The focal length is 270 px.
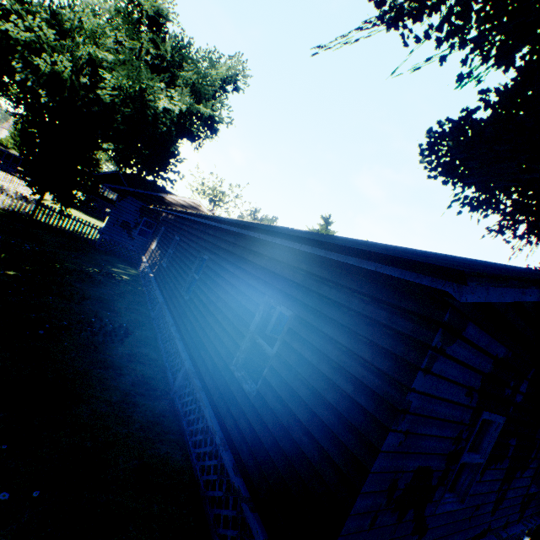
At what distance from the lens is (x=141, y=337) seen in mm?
9422

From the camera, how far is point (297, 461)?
11.1 feet

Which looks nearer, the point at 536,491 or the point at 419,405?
the point at 419,405

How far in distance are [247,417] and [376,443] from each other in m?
2.29

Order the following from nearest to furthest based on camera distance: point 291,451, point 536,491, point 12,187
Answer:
1. point 291,451
2. point 536,491
3. point 12,187

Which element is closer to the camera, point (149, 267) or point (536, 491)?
point (536, 491)

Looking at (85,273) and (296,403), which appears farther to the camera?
(85,273)

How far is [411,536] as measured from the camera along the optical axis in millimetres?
3594

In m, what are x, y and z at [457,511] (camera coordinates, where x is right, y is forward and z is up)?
(2.98, 4.28, -3.83)

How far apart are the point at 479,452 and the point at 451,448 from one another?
4.66 ft

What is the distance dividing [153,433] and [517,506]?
27.6 feet

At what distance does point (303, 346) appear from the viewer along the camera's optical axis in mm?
4059

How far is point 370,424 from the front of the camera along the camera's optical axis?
2873 mm

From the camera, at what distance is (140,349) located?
28.0 feet

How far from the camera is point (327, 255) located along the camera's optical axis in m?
2.58

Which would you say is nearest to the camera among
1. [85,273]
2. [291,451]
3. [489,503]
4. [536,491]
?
[291,451]

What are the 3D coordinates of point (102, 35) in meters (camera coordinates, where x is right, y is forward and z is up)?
(-18.15, 29.27, 25.47)

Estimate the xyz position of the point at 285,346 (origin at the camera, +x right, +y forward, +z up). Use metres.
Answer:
(0.25, 4.36, -1.23)

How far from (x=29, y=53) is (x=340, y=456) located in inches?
1571

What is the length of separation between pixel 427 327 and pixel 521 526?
8354 mm

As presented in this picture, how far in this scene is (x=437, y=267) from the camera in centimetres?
164

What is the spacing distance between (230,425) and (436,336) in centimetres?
366

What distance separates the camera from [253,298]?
18.6ft
